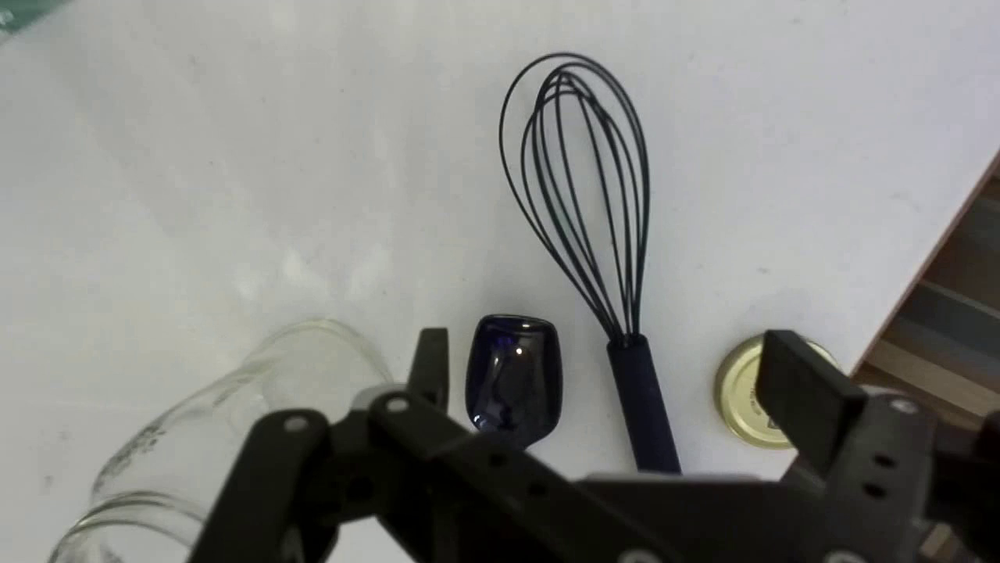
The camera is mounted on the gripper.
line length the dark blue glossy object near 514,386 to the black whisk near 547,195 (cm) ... 10.2
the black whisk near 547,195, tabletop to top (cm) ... 2.8
